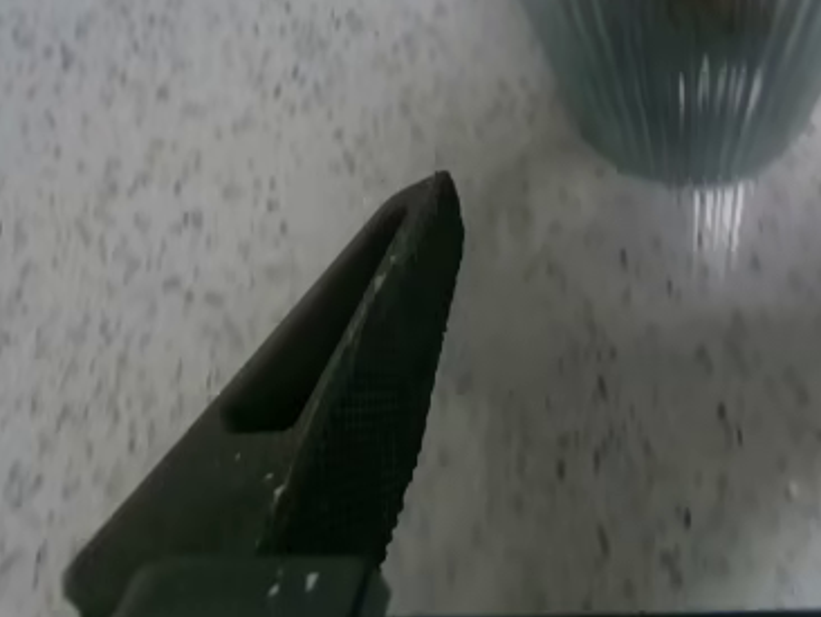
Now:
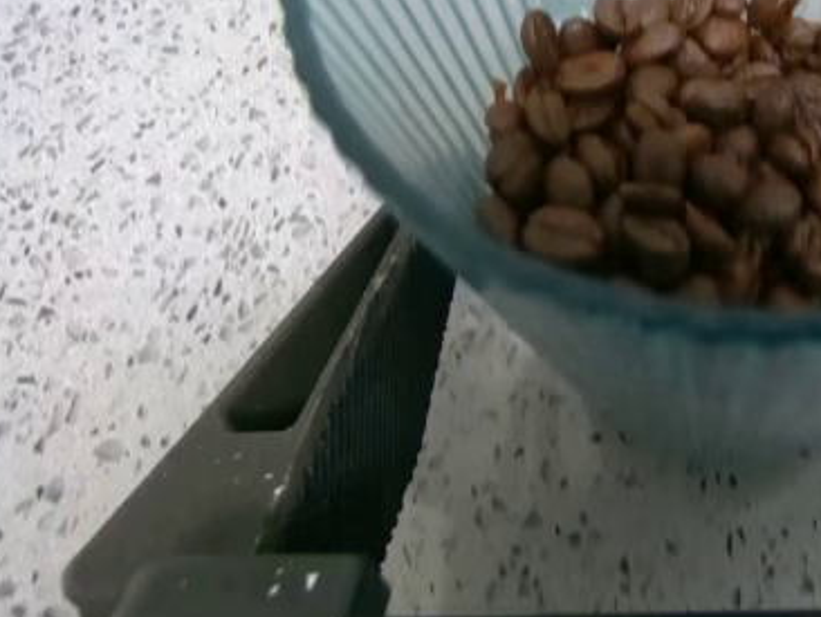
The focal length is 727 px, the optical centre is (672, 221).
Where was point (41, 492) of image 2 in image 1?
[186, 222]
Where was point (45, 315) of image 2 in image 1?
[161, 98]
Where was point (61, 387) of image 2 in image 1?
[185, 150]
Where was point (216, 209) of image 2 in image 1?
[284, 15]
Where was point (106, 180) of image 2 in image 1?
out of view
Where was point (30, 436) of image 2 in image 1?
[169, 184]
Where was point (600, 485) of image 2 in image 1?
[603, 206]
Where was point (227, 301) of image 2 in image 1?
[304, 85]
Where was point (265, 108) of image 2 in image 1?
out of view
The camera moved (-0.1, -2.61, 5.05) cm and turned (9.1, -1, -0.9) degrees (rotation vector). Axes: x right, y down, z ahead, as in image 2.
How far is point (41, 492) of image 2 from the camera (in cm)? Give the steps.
Same point in image 1: (186, 222)
Lens distortion: too large to triangulate
Estimated depth ≈ 14.7 cm
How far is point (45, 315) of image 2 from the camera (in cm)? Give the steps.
Same point in image 1: (161, 98)
Lens distortion: too large to triangulate
Estimated depth ≈ 16.5 cm
